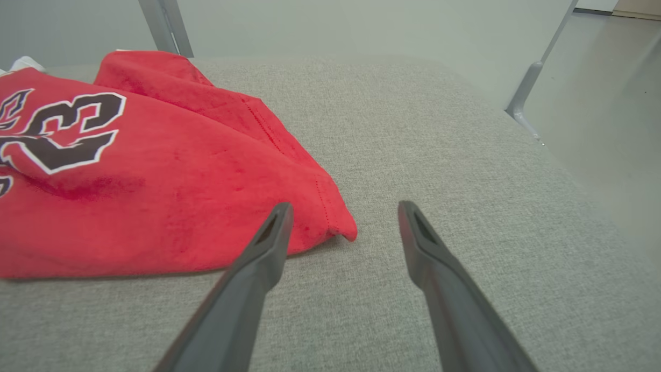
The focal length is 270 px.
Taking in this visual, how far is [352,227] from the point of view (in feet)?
0.525

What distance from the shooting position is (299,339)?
0.131 metres

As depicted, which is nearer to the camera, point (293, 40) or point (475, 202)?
point (475, 202)

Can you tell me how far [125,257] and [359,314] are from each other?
12.9 cm

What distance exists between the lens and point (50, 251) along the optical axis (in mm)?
135

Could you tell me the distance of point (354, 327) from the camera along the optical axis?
13.6 cm

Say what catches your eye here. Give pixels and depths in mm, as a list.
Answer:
- jersey [126,183]: 154 mm

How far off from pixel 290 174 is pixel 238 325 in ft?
0.364

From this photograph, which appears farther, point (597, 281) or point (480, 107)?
point (480, 107)

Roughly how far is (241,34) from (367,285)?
0.634m

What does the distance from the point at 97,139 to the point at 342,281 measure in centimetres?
18.5

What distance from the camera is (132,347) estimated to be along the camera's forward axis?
0.123 m

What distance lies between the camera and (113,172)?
156 mm

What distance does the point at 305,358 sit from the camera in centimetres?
12.6

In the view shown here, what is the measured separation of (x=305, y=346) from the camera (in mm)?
129

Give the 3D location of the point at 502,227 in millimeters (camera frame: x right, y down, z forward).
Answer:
(122, 30, 185)

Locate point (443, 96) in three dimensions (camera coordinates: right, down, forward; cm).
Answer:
(13.5, -10.7, 31.2)

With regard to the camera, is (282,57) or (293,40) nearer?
(282,57)
